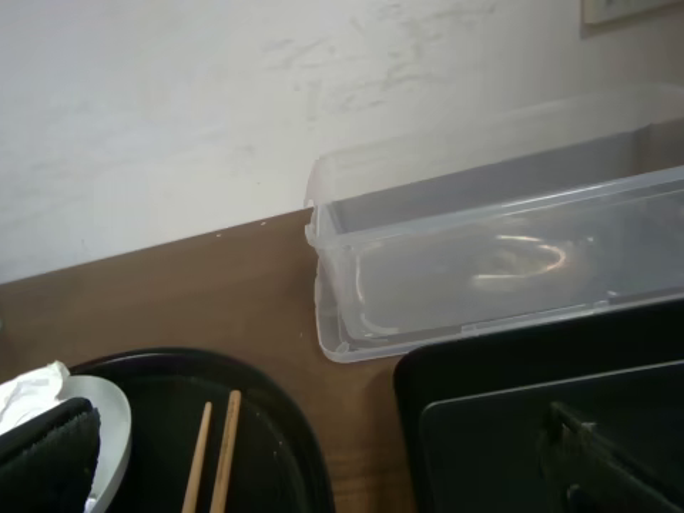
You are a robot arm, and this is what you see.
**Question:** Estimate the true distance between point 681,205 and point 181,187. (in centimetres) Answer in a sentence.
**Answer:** Measured in 3D, the distance from point 681,205 to point 181,187 is 52.3 cm.

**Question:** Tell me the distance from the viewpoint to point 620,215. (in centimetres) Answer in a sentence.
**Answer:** From the lens, point 620,215 is about 30.1 cm away.

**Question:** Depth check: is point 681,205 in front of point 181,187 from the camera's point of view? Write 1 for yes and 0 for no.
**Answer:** 1

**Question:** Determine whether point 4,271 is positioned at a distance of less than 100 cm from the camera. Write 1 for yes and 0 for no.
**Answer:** 1

